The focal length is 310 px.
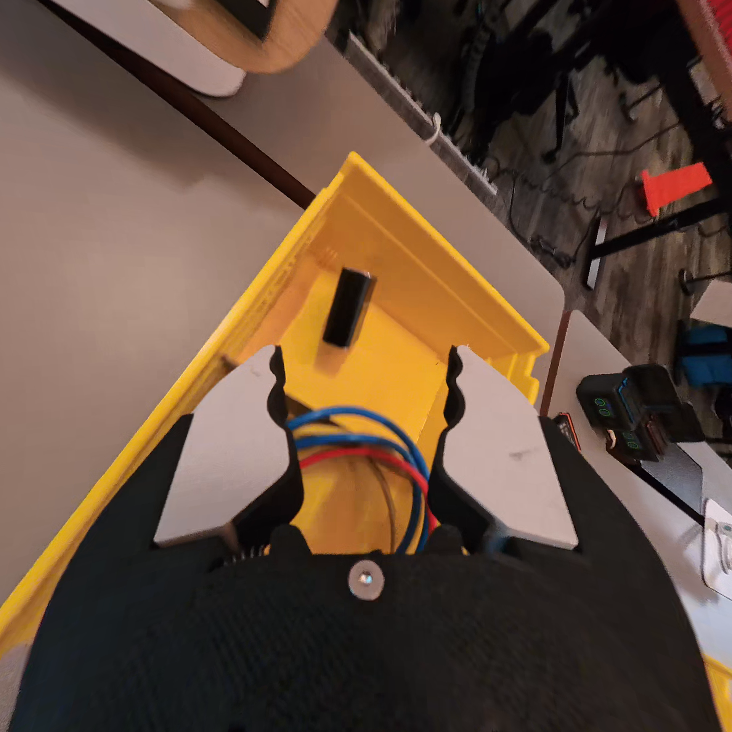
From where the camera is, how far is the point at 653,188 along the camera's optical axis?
7.578 ft

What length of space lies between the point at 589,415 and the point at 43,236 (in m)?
0.62

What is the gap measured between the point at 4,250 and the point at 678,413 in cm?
72.2

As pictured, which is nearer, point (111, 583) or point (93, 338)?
point (111, 583)

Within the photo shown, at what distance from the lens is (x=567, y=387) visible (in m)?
0.45

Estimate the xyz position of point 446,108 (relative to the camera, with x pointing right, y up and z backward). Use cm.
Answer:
(38.5, 123.1, -146.5)

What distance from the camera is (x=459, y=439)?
8.1 cm

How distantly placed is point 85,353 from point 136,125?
0.554 ft

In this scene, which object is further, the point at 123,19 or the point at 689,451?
the point at 689,451

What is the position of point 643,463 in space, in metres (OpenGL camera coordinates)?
(0.476, -0.167, -0.526)

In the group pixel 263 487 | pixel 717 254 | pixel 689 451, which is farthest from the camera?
pixel 717 254

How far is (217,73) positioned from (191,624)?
355mm

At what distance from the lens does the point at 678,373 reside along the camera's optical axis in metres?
2.47

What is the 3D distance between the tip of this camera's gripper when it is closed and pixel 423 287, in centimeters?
13.2

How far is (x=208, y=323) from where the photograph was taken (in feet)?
0.76

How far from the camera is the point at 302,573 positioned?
5.1cm

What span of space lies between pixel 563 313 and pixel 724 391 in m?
3.39

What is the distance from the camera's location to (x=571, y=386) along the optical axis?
454mm

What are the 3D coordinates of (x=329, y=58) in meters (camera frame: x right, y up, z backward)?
(-0.036, 0.306, -0.306)

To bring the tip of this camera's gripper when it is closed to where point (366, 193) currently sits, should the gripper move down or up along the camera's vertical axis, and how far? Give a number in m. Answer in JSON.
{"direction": "up", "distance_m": 0.104}

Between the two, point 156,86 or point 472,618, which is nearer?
point 472,618

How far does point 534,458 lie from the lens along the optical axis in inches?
2.98

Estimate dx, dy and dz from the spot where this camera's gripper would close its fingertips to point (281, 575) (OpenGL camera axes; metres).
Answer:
(-0.014, -0.042, 0.094)

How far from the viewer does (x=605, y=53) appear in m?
1.36

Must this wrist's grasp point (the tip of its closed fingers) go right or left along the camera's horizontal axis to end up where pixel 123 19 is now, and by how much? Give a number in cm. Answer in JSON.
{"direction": "left", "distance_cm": 17.5}

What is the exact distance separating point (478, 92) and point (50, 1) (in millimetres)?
1710

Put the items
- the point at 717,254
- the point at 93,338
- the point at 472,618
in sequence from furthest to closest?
1. the point at 717,254
2. the point at 93,338
3. the point at 472,618
